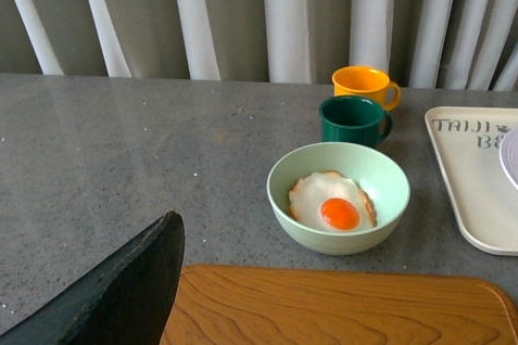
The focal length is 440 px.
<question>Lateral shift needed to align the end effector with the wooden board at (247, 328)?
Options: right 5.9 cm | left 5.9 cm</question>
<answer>left 5.9 cm</answer>
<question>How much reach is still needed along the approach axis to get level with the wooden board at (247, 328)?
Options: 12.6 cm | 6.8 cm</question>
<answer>12.6 cm</answer>
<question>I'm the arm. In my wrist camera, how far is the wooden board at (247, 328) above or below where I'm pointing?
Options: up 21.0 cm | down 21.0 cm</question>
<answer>down 21.0 cm</answer>
